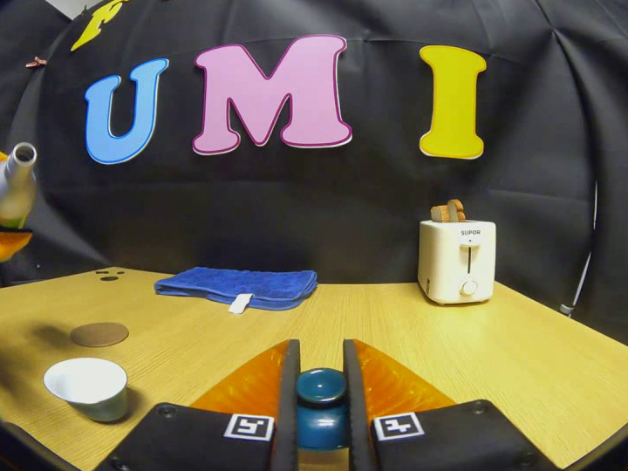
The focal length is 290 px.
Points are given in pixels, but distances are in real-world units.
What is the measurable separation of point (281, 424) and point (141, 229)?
84.1 cm

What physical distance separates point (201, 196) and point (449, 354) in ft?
2.19

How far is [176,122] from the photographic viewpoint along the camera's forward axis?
24.60 inches

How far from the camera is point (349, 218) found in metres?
0.66

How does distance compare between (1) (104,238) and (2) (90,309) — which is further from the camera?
(1) (104,238)

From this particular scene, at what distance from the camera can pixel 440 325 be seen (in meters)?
0.39

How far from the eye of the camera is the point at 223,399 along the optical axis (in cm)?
8.5

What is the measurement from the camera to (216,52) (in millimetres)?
553

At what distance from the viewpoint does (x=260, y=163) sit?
639mm

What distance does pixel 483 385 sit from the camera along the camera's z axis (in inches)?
8.28

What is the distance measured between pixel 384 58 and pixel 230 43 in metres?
0.40

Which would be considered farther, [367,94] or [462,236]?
[367,94]

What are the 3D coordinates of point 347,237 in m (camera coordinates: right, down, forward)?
(0.081, 0.006, 0.674)

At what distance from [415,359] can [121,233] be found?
885mm

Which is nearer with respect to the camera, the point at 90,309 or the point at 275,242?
the point at 90,309

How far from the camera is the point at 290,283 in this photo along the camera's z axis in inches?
24.78

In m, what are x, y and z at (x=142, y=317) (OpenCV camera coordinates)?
(-0.328, 0.181, 0.445)

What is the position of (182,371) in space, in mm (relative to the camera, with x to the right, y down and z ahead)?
(-159, 189, 277)

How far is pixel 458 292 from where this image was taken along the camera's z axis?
44.8 cm

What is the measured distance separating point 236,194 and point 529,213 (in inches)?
29.12

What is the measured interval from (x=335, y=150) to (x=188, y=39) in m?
0.58
